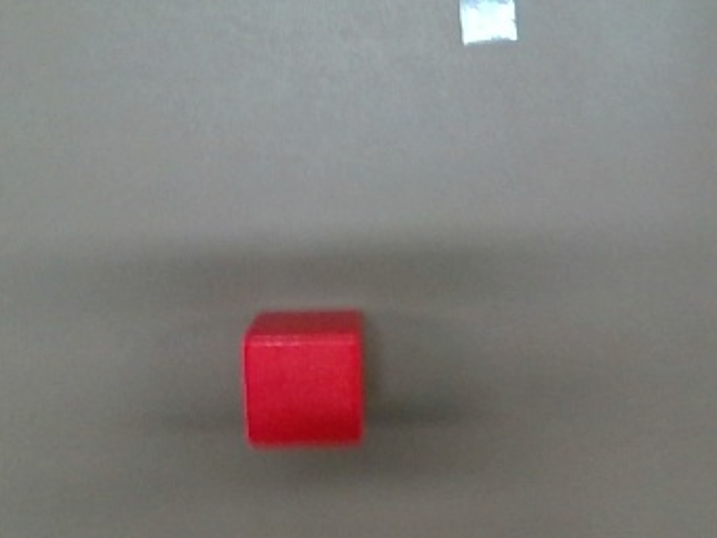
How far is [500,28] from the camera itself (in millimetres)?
362

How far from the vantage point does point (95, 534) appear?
0.404 metres

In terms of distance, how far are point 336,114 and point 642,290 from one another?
6.45 inches

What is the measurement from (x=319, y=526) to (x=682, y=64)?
10.88 inches

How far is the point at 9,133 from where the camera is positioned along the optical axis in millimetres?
372

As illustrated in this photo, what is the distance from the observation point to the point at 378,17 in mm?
362

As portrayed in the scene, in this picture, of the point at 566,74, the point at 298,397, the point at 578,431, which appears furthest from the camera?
the point at 578,431

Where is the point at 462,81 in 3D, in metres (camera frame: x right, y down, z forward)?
(0.047, -0.084, 0.366)

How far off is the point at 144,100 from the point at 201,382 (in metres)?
0.134

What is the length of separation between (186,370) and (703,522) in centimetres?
26.5

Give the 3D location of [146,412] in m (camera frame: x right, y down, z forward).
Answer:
(-0.102, 0.069, 0.394)

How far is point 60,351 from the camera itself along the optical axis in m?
0.389

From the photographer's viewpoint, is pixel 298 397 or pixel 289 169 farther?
pixel 289 169

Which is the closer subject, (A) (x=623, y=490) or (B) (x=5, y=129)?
(B) (x=5, y=129)

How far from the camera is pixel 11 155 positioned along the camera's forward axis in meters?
0.374

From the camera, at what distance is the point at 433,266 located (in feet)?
1.248

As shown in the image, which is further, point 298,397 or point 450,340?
point 450,340

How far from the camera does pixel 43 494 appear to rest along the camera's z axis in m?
0.401

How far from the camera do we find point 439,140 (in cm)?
37.1

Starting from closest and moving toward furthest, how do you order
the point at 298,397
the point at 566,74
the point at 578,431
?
the point at 298,397
the point at 566,74
the point at 578,431

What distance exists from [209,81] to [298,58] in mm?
41

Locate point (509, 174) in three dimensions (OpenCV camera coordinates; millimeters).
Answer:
(69, -43, 373)

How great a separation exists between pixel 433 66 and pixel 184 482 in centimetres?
23.0
